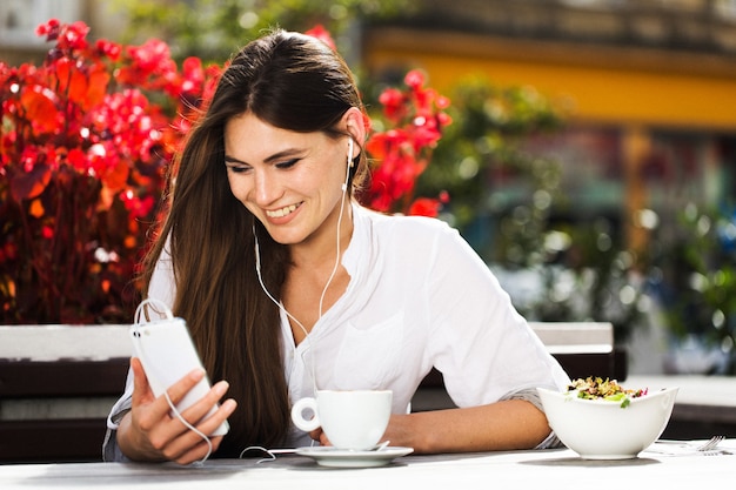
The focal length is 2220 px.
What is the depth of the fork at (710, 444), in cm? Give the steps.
Endpoints: (700, 452), (723, 435)
Physical size ≈ 5.0 cm
Apparent size = √((723 − 700)² + (452 − 435)²) = 29 px
Distance from the camera = focal length × physical size ÷ apparent size = 2220 × 5.0 ÷ 29 = 382.8 cm
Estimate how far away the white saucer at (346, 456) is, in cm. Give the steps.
Endpoints: (294, 452), (412, 452)
Physical size ≈ 18.7 cm
Apparent size = 412 − 294 = 118 px
Distance from the camera = focal length × physical size ÷ apparent size = 2220 × 18.7 ÷ 118 = 351.8 cm
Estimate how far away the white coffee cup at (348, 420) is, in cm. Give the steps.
Endpoints: (290, 415), (391, 415)
Physical size ≈ 15.9 cm
Apparent size = 391 − 290 = 101 px
Distance from the camera = focal length × physical size ÷ apparent size = 2220 × 15.9 ÷ 101 = 349.5 cm
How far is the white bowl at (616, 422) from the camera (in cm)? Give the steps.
Endpoints: (538, 394), (677, 393)
Physical size ≈ 22.8 cm
Apparent size = √((677 − 538)² + (394 − 393)²) = 139 px
Distance from the camera = focal length × physical size ÷ apparent size = 2220 × 22.8 ÷ 139 = 364.1 cm
